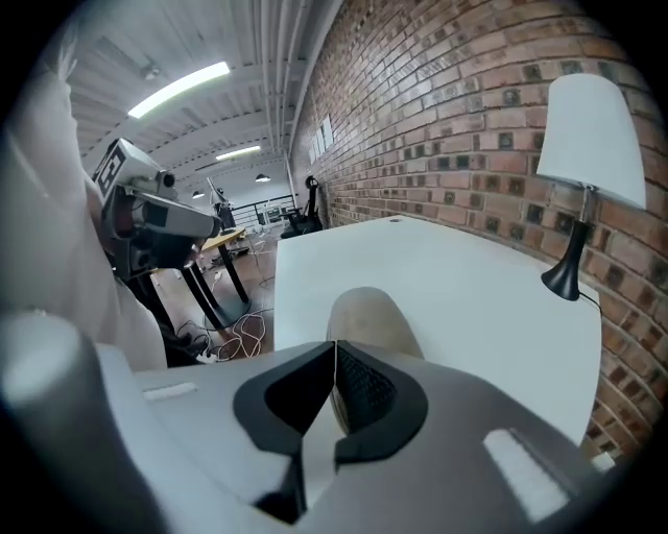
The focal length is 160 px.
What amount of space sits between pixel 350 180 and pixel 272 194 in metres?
3.881

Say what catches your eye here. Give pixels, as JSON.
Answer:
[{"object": "case", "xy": [374, 312]}]

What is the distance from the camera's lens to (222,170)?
3.578 metres

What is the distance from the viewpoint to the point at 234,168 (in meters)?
3.655

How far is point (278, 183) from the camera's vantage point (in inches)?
163.85

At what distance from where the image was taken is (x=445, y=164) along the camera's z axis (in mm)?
422

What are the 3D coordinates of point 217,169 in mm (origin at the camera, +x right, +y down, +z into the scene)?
(-3403, -2767, 3510)

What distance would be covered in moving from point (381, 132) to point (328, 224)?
1598 mm

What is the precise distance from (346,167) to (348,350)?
4.453ft

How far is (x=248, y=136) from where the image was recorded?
9.800 feet

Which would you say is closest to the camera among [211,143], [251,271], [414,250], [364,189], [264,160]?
[414,250]

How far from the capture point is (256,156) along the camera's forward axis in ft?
12.184

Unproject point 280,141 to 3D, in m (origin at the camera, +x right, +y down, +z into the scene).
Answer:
(-1.444, -3.241, 3.375)

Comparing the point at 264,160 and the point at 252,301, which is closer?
the point at 252,301

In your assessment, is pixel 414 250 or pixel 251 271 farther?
pixel 251 271

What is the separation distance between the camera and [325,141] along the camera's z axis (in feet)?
4.599

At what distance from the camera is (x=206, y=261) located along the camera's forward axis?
3006 millimetres

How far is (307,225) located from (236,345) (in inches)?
63.62
